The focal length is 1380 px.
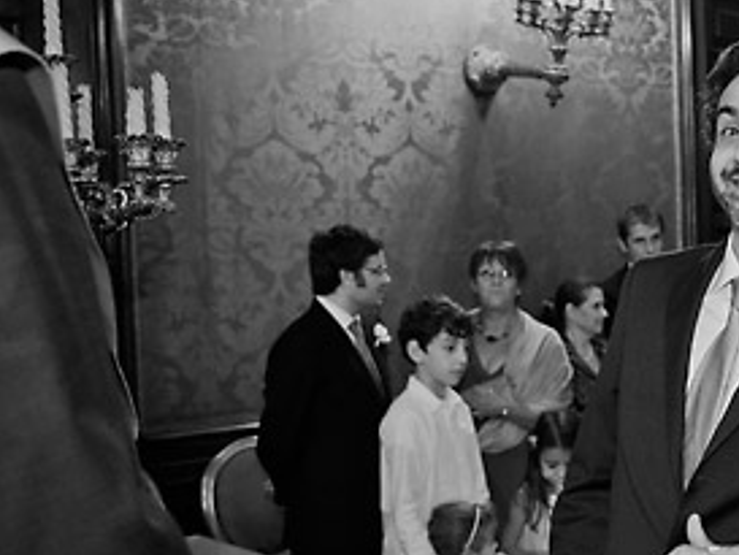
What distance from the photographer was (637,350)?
100 inches

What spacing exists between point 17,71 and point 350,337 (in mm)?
3716

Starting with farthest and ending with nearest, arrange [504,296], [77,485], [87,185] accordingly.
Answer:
[504,296], [87,185], [77,485]

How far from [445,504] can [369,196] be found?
2.11 m

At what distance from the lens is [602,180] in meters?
7.18

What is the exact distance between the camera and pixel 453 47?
21.6 feet

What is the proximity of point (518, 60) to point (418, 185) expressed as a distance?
872 mm

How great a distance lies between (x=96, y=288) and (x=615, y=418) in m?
1.62

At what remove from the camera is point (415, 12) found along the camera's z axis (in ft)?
21.1

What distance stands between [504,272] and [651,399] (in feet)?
10.8

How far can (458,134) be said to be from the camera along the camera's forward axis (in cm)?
661

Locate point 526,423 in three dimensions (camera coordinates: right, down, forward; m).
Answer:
(0.63, 0.58, 5.48)

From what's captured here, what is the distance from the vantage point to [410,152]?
642 centimetres

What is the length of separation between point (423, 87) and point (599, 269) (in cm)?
146

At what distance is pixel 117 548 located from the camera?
43.0 inches

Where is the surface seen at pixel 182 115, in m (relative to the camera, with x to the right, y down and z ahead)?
(-0.75, -0.66, 5.72)

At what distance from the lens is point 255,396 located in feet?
19.5

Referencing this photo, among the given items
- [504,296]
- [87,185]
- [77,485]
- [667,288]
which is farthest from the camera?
[504,296]

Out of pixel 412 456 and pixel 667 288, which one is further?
pixel 412 456

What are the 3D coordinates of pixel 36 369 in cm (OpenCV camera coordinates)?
(-25, 7, 109)

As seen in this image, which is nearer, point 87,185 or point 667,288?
point 667,288

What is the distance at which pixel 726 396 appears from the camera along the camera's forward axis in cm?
242
